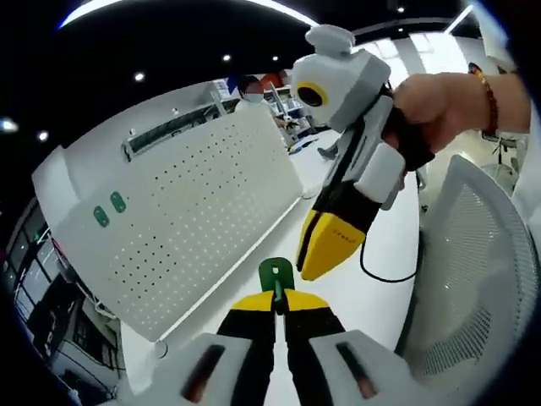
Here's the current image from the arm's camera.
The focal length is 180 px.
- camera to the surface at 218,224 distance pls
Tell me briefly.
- The camera depth at the surface at 218,224 is 0.437m.
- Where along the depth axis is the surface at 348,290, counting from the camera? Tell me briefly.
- The camera is separated from the surface at 348,290 by 0.271m.
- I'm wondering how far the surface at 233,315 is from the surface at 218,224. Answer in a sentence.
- The vector from the surface at 218,224 to the surface at 233,315 has a length of 0.383m.
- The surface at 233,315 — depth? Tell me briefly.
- Measured from the camera, the surface at 233,315 is 0.074m away.
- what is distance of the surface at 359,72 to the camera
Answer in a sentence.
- The distance between the lens and the surface at 359,72 is 0.080m.
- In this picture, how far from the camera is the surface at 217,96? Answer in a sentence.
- The distance between the lens and the surface at 217,96 is 2.323m.
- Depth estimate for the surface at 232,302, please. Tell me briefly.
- The surface at 232,302 appears at a camera distance of 0.358m.
